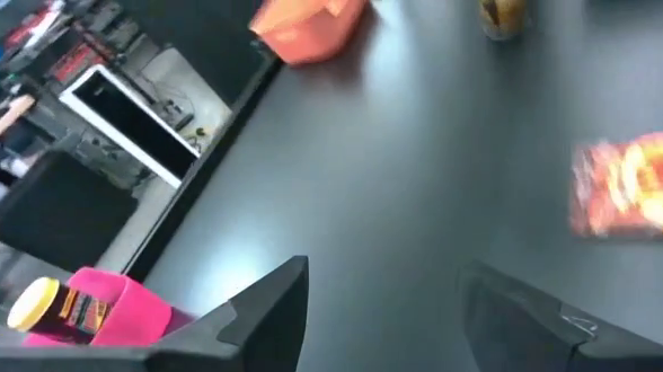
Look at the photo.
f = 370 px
- find the forward offset of the yellow lid near (36, 298) from the fingertips along the approach axis
Use mm. A rough figure will do. Say it as you would aloud.
- Two hundred millimetres
- how much to nudge the hand left or right for the yellow lid near (36, 298)
Use mm. A rough figure will do. Say it as you would aloud.
- Three hundred thirteen millimetres to the left
- To center the gripper's aim on the yellow lid near (36, 298), which vertical direction in the camera picture?
- Down
